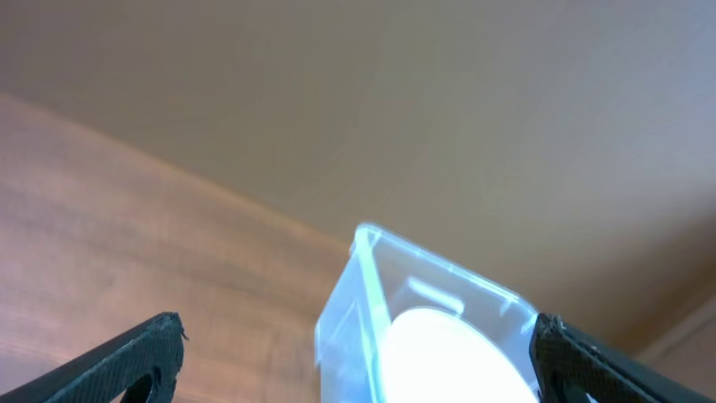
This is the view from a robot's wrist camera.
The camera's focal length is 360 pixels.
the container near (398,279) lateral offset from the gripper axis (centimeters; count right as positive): +4.9
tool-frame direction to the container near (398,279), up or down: down
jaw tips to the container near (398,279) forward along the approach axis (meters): 0.284
